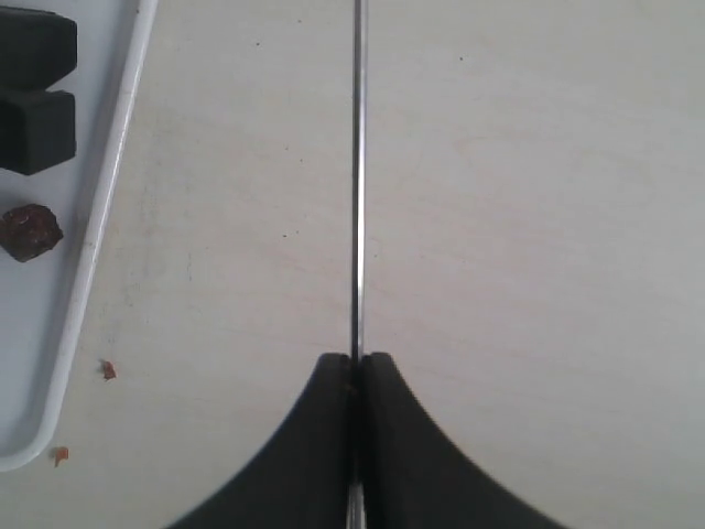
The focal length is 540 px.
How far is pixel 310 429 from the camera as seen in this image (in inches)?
3.34

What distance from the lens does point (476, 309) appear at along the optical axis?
0.798 feet

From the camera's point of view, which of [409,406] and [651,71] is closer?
[409,406]

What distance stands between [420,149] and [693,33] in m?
0.12

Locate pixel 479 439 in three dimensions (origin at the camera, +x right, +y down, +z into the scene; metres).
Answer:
(0.058, 0.089, 0.247)

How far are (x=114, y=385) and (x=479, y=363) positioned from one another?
0.555 feet

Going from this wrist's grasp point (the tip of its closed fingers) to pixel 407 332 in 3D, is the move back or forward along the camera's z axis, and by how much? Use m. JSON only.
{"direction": "forward", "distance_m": 0.125}

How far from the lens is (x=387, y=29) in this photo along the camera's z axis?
0.24 meters

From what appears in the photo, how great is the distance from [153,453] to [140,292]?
7.6cm

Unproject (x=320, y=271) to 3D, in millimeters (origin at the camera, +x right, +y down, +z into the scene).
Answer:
(-14, 13, 246)

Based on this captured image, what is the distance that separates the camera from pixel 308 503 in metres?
0.07

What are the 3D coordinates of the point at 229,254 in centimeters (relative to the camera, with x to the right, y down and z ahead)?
(-5.5, 0.5, 24.8)

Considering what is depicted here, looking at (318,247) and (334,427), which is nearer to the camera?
(334,427)

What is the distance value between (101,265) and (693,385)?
0.27 metres

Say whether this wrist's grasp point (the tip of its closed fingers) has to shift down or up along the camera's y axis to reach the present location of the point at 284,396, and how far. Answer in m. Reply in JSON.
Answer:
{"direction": "down", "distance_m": 0.037}

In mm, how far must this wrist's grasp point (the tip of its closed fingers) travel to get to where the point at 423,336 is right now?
129

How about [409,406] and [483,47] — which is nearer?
[409,406]

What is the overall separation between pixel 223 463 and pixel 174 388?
0.137 feet

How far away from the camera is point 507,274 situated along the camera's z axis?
24.1cm

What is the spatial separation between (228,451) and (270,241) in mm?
100

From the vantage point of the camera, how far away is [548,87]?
0.770ft

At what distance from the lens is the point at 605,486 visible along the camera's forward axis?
246mm

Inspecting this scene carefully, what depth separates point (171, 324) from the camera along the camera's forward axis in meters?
0.25

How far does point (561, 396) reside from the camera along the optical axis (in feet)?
0.80

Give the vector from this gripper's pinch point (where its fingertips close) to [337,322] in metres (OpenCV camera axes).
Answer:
(-0.007, 0.003, 0.127)
